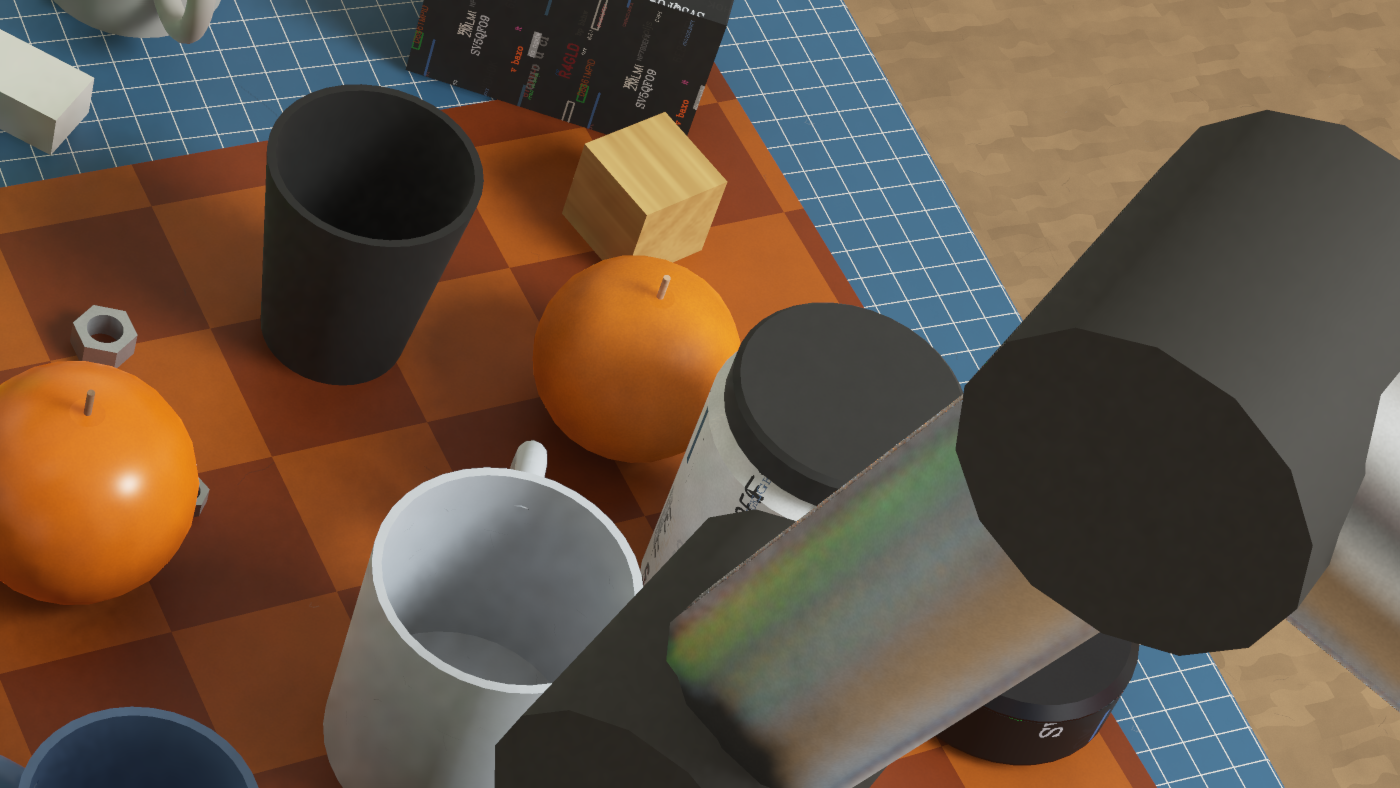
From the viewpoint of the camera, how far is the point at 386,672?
1.029 m

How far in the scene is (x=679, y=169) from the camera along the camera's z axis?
124.0 centimetres

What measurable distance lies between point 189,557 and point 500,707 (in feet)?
0.519

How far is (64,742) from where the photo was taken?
976mm

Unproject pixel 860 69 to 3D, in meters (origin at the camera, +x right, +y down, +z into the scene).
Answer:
(0.064, -0.130, 1.357)

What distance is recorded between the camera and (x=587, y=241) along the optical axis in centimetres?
125.8

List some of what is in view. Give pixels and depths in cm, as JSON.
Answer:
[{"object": "cube", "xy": [644, 192], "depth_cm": 122.8}, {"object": "nut", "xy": [103, 325], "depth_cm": 117.0}]

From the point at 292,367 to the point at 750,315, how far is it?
0.178 m

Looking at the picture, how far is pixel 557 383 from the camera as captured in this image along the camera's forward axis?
1.160 metres

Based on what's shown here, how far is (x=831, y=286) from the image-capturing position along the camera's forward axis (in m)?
1.276

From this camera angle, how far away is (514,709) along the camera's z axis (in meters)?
1.018

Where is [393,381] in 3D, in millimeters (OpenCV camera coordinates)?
(-108, -4, 1193)

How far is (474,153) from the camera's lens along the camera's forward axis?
1151 mm

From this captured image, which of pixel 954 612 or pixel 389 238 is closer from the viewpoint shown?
pixel 954 612

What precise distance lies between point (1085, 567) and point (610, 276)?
46.0 cm

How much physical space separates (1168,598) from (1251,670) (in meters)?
1.549

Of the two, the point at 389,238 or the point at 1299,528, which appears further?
the point at 389,238

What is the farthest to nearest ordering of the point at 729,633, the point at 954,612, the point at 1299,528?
1. the point at 729,633
2. the point at 954,612
3. the point at 1299,528
